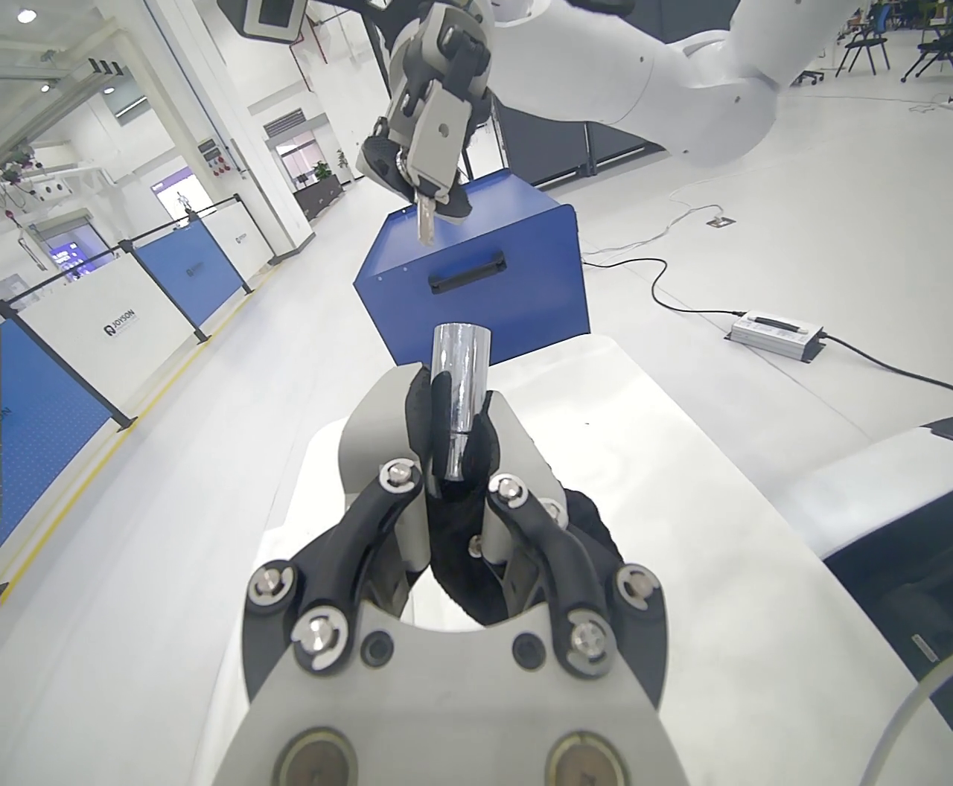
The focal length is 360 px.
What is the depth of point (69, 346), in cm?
254.2
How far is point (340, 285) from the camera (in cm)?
371.7
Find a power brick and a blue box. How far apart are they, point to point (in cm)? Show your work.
Power brick: pixel (778, 335), depth ≈ 120.8 cm
Blue box: pixel (521, 297), depth ≈ 66.8 cm
Difference across the image ≈ 102.2 cm
Depth difference = 120.8 - 66.8 = 54.0 cm
Distance = sqrt(difference across the image^2 + depth difference^2) = sqrt(102.2^2 + 54.0^2) = 115.6 cm
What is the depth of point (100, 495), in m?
2.115
